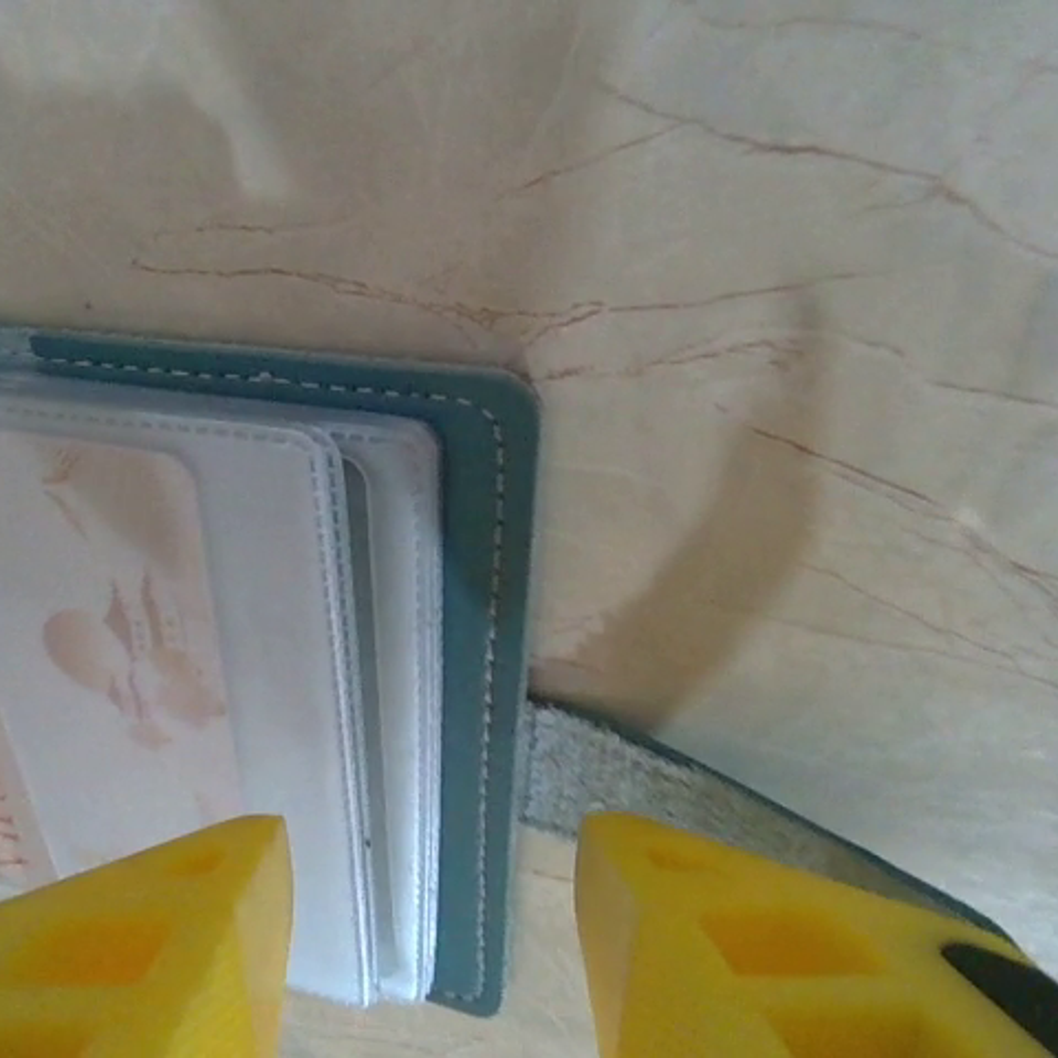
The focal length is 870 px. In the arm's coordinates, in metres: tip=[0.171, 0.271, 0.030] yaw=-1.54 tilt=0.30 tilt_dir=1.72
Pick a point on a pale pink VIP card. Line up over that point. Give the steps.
Pale pink VIP card: pixel (27, 567)
Spot straight below the gripper: (470, 754)
Error right in the image ≈ -0.052 m
Error up in the image ≈ 0.024 m
Image right, in the arm's axes = (cos(yaw), sin(yaw)) = (cos(-1.54), sin(-1.54)) = (0.031, -1.000)
Image up, in the arm's axes = (-sin(yaw), cos(yaw)) = (1.000, 0.031)
Move = error right × image right + error up × image up = -0.052 × (0.031, -1.000) + 0.024 × (1.000, 0.031) = (0.022, 0.053) m
Target = tip + move = (0.171, 0.271) + (0.022, 0.053) = (0.193, 0.324) m
Distance to move = √(0.022² + 0.053²) = 0.057 m
Lined up to begin with (within 0.02 m)? 0.057 ≥ 0.02, so no
